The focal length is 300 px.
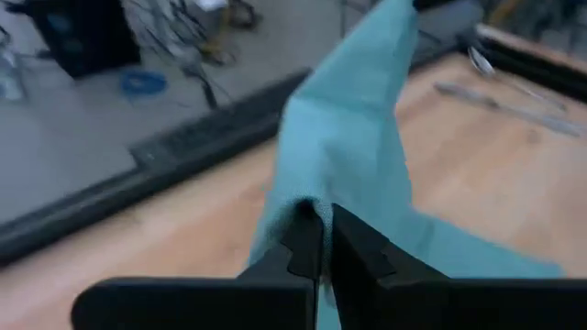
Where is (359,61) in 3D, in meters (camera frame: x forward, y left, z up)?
(0.177, -0.038, 0.064)

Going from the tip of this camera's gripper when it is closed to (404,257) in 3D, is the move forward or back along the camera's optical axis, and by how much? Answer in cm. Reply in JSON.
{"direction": "back", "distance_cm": 4.4}

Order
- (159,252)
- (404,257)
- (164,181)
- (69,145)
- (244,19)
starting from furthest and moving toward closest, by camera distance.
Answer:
(244,19) → (69,145) → (164,181) → (159,252) → (404,257)

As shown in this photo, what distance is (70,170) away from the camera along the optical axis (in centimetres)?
142.9

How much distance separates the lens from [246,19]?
268.1 cm

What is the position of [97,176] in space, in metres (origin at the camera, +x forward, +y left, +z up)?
(1.412, 0.952, -0.039)

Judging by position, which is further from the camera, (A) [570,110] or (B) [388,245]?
(A) [570,110]

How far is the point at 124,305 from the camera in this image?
3.4 centimetres

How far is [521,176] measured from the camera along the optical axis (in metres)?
0.362

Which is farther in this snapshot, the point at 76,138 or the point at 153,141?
the point at 76,138

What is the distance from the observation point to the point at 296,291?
0.110ft

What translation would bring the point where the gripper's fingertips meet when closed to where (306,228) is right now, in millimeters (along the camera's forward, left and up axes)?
(-27, 7, 2)

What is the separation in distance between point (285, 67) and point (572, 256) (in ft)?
6.975

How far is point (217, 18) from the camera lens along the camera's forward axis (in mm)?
2582

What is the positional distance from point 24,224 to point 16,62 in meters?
2.657

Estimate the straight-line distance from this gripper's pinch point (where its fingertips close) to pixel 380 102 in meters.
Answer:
0.099

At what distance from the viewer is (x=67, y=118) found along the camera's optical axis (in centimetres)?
170.3

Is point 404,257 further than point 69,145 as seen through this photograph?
No

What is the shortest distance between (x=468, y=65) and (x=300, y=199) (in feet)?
1.982

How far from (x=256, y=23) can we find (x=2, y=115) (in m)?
1.981

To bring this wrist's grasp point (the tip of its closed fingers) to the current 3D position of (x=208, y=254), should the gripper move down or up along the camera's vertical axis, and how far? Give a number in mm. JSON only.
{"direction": "down", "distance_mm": 62}

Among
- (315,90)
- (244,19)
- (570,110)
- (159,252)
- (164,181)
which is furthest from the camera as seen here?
(244,19)

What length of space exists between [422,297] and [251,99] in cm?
84.0

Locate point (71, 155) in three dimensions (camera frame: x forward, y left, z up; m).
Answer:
(1.503, 1.151, 0.066)

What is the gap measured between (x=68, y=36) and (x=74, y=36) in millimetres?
33

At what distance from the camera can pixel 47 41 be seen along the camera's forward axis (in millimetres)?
1817

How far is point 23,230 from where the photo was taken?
0.907ft
